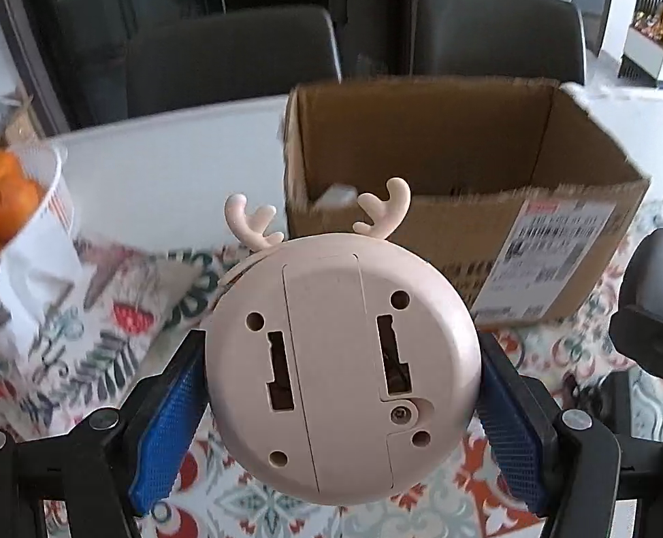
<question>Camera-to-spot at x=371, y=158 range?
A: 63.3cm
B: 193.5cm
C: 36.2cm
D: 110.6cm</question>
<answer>C</answer>
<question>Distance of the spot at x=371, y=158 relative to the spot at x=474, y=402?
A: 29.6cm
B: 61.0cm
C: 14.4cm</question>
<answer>A</answer>
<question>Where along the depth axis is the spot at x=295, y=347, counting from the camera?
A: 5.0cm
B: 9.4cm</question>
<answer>B</answer>
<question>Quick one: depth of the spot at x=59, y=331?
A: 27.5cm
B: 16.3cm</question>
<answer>A</answer>
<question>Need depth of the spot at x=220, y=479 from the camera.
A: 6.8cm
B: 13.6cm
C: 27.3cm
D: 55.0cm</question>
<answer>C</answer>
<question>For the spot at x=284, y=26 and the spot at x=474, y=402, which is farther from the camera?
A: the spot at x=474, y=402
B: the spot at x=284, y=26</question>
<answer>B</answer>
